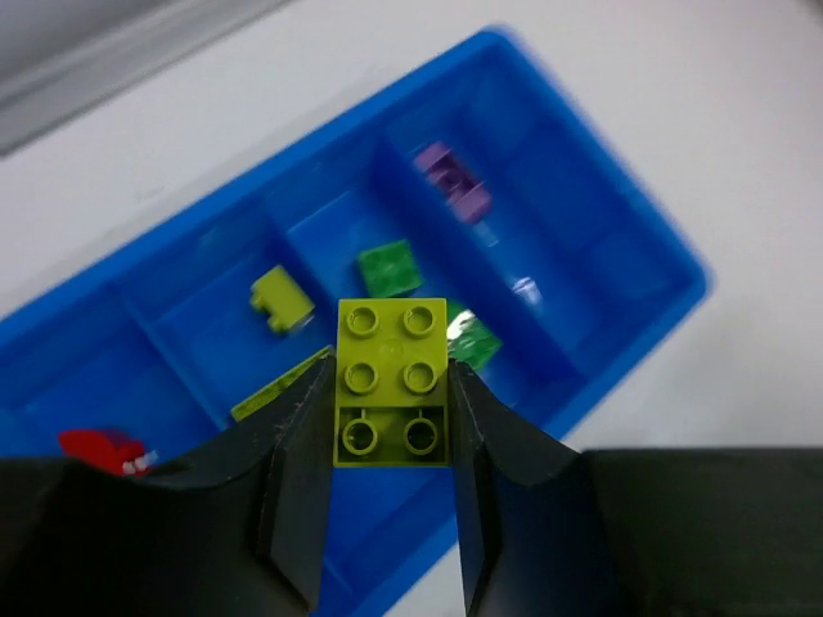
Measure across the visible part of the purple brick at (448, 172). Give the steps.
Real size ≈ 5.8 cm
Endpoints: (428, 146), (482, 216)
Size in pixels = √((482 − 428)² + (216 − 146)²) = 88 px
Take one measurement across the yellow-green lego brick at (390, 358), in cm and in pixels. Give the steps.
Real size ≈ 4.8 cm
Endpoints: (390, 298), (390, 467)
Size in pixels = 467 − 298 = 169 px
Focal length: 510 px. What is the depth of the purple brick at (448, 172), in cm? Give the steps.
Distance from the camera = focal length × real size / size in pixels = 510 × 5.8 / 88 = 33.6 cm
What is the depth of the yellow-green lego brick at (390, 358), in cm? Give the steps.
Distance from the camera = focal length × real size / size in pixels = 510 × 4.8 / 169 = 14.5 cm
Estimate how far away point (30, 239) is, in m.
0.29
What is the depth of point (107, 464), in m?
0.24
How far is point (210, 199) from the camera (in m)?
0.23
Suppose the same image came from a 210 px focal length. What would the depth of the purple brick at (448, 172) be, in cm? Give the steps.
Distance from the camera = focal length × real size / size in pixels = 210 × 5.8 / 88 = 13.8 cm
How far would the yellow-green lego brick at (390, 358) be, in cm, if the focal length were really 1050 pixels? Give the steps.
Distance from the camera = focal length × real size / size in pixels = 1050 × 4.8 / 169 = 29.8 cm
